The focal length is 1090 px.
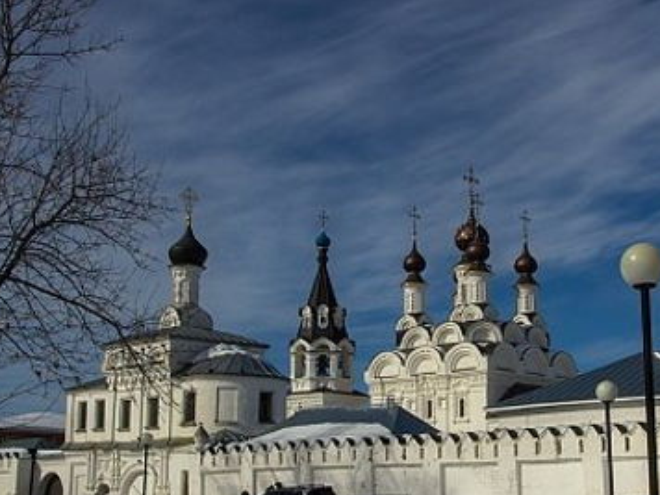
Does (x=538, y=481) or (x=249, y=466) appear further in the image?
(x=249, y=466)

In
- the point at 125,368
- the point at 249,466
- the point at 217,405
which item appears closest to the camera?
the point at 125,368

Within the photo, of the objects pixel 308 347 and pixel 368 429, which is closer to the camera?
pixel 368 429

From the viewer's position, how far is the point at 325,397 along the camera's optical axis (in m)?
57.7

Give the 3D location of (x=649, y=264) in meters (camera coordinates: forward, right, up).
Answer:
(9.41, 2.81, -0.14)

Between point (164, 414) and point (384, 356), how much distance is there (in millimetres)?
12531

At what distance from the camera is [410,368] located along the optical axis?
5460 cm

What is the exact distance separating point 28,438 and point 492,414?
33.8m

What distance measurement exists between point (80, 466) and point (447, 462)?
25294 millimetres

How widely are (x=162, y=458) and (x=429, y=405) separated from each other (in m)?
13.6

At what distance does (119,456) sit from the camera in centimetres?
4997

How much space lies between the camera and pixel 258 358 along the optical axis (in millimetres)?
50234

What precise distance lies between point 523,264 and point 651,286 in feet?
176

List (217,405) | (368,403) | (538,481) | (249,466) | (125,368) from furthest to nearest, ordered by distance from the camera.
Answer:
(368,403), (217,405), (249,466), (538,481), (125,368)

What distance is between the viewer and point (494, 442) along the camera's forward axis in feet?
101

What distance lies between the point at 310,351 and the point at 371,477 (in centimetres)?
2486

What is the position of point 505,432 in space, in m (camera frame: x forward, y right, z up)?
(30.66, 5.00, -5.30)

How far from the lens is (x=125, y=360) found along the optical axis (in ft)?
48.1

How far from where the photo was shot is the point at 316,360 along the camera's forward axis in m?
58.5

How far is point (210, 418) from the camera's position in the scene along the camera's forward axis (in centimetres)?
4782

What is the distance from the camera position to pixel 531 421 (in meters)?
43.3

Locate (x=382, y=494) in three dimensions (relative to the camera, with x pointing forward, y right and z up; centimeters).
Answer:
(3341, 163, -765)

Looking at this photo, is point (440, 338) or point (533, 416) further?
point (440, 338)
